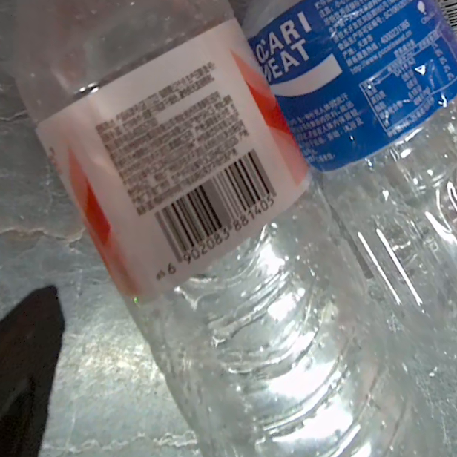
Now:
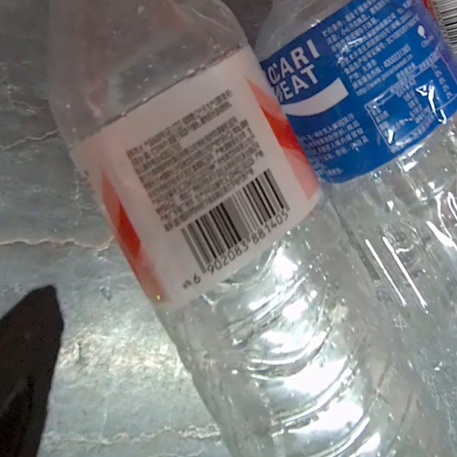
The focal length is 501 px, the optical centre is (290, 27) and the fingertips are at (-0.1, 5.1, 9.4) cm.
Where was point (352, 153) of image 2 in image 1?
[345, 137]
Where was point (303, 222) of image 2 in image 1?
[291, 210]
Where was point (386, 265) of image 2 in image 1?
[380, 261]
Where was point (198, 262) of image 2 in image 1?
[174, 251]
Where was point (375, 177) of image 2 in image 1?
[369, 165]
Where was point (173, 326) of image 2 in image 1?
[147, 322]
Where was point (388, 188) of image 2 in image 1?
[382, 177]
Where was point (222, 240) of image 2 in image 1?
[200, 227]
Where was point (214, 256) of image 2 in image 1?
[191, 244]
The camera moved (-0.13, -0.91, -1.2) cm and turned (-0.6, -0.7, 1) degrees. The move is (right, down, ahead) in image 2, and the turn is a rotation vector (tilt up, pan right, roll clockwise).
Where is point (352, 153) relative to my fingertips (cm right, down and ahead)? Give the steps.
Same point in image 1: (345, 137)
Lens distortion: small
Corrected for the turn = (345, 137) rotated by (0.6, 0.7, -1) degrees = (353, 131)
Disparity in y = 131 − 153 = -22 px
Pixels from centre = 131 − 27 = 104 px
Depth = (focal length × move down − pixels from centre × move ahead) ÷ disparity = (501 × (-0.91) − 104 × (-1.2)) ÷ (-22) = (-455.91 − (-124.8)) ÷ (-22) = -331.11 ÷ (-22) = 15.1 cm
Right of the camera ≈ 1.9 cm
Down from the camera ≈ 3.5 cm
Offset = (right, down, depth) − fingertips = (1.9, 3.5, 15.1) − (-0.1, 5.1, 9.4) = (2.0, -1.6, 5.7) cm
If I closed now, would that point be between the fingertips? no
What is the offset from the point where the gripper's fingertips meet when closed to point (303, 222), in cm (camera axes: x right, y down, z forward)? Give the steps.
Same point in image 1: (291, 210)
Lens distortion: small
Corrected for the turn = (291, 210) rotated by (0.6, 0.7, -1) degrees = (300, 204)
Disparity in y = 204 − 222 = -18 px
Pixels from centre = 204 − 27 = 177 px
Depth = (focal length × move down − pixels from centre × move ahead) ÷ disparity = (501 × (-0.91) − 177 × (-1.2)) ÷ (-18) = (-455.91 − (-212.4)) ÷ (-18) = -243.51 ÷ (-18) = 13.5 cm
Right of the camera ≈ 0.4 cm
Down from the camera ≈ 5.0 cm
Offset = (right, down, depth) − fingertips = (0.4, 5.0, 13.5) − (-0.1, 5.1, 9.4) = (0.5, -0.1, 4.1) cm
If I closed now, would that point be between the fingertips? no
